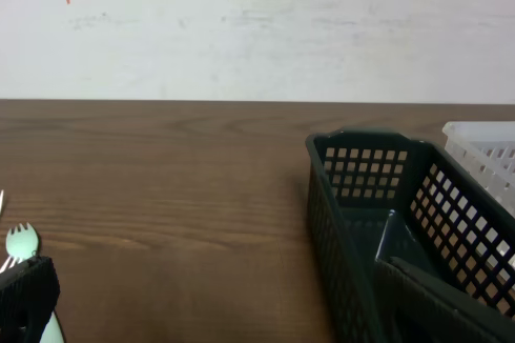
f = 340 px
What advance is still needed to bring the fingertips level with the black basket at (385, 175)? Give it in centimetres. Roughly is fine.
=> Still 24 centimetres.
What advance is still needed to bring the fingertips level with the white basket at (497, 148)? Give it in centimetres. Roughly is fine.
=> Still 27 centimetres.
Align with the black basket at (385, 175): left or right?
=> Right!
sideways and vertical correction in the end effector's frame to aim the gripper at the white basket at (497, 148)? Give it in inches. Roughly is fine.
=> The sideways and vertical offset from the gripper's axis to the white basket at (497, 148) is 12 inches right and 3 inches down.
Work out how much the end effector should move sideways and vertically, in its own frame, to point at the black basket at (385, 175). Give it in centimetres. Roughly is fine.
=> The gripper should go 18 centimetres right and 10 centimetres down.
